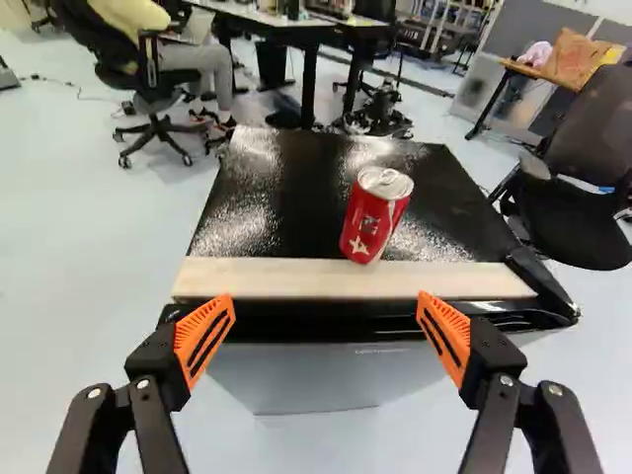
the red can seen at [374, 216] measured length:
110 millimeters
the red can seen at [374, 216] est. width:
55 millimeters
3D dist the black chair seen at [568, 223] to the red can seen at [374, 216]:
1269 millimeters
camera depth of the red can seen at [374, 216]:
230 millimeters
